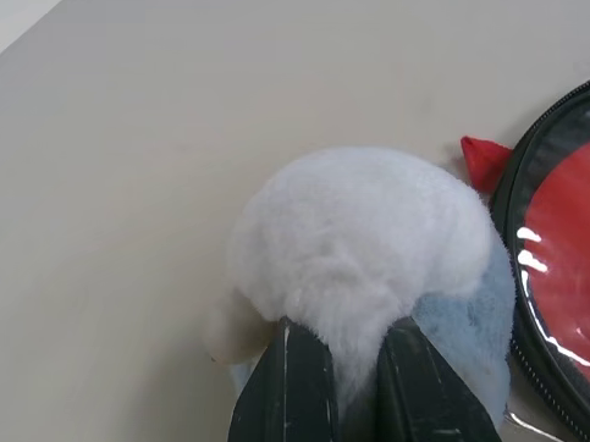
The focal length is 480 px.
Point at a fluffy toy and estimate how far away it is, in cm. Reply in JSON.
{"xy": [374, 259], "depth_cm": 8.5}
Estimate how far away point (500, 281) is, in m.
0.11
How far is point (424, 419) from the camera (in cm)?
6.4
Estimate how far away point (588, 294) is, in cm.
17.3
